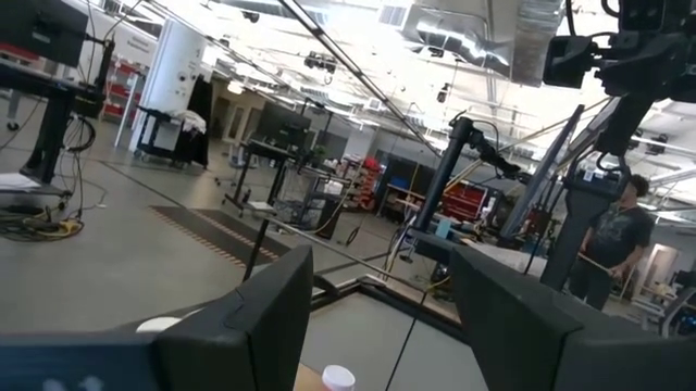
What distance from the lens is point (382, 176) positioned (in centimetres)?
428.9

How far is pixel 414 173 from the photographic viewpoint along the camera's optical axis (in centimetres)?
427.5

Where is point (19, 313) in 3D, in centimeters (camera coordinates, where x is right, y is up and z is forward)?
(-122.6, -42.4, 128.8)

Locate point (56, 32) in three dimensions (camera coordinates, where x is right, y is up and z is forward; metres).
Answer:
(-1.941, 1.098, 2.293)

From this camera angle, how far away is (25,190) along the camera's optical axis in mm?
2068

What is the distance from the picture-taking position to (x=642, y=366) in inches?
1.74

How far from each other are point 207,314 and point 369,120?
14.583ft

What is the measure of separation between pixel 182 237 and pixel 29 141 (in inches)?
63.05

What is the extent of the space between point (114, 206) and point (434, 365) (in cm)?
249.2

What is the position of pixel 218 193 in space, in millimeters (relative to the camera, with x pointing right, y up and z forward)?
(-1208, 44, 3193)

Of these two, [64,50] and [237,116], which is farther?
[237,116]

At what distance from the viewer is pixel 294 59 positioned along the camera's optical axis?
4308mm

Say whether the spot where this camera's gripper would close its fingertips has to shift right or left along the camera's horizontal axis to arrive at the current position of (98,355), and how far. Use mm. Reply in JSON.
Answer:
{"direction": "left", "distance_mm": 35}

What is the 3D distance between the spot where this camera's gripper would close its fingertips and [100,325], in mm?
1669

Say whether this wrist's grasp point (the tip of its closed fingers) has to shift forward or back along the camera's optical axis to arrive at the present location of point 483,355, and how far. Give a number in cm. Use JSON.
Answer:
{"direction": "back", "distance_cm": 2.2}

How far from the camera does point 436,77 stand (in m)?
4.118

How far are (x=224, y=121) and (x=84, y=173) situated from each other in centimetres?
190.8

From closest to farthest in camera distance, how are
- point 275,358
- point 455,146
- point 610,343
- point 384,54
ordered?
1. point 610,343
2. point 275,358
3. point 455,146
4. point 384,54

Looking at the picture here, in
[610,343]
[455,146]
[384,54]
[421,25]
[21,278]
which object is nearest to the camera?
[610,343]

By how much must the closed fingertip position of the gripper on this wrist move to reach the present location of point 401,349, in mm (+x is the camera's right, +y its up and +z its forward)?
(63, -198, 396)

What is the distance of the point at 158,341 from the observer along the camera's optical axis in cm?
3.5

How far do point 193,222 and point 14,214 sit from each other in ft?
3.105

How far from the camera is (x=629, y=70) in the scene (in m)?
0.397

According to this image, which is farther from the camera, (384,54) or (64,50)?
(384,54)

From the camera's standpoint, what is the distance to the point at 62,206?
2.079m

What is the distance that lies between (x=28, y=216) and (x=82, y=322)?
0.951 metres

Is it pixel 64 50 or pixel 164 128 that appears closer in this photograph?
pixel 64 50
